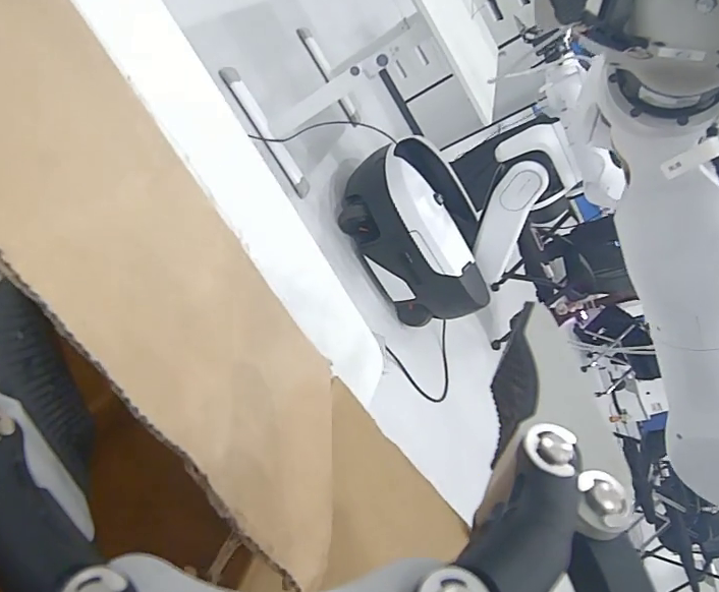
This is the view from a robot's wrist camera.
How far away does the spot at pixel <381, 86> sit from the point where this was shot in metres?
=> 2.73 m
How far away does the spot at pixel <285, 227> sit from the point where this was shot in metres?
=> 0.52 m
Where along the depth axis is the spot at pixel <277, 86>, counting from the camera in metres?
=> 1.79 m
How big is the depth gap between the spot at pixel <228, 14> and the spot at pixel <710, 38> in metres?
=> 1.43 m
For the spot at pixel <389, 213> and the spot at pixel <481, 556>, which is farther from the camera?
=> The spot at pixel <389, 213>
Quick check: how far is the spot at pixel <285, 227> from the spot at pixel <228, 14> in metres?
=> 1.52 m
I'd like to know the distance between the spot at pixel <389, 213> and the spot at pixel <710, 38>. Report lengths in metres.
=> 1.54 m
